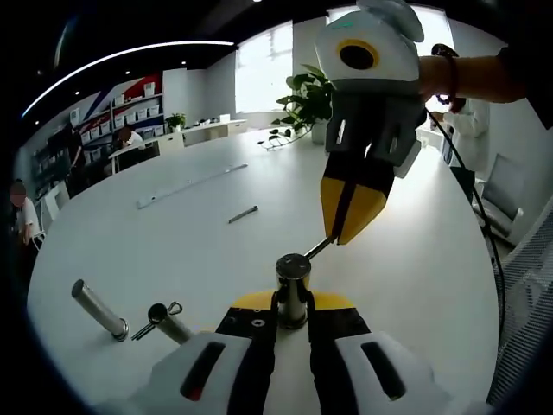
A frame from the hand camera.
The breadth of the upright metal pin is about 1.8 centimetres.
